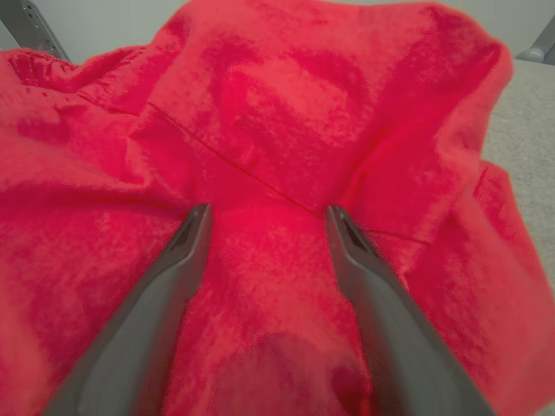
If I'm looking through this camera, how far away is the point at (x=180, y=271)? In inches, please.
2.9 inches
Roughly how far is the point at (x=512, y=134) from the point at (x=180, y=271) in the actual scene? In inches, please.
7.8 inches
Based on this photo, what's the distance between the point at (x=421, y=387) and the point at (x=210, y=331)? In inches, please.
2.1 inches
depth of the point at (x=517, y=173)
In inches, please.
6.0 inches
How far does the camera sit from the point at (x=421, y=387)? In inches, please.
2.2 inches
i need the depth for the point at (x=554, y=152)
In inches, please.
6.4 inches
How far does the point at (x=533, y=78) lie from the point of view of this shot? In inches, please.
8.3 inches
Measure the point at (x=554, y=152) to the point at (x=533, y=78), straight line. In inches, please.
3.5 inches
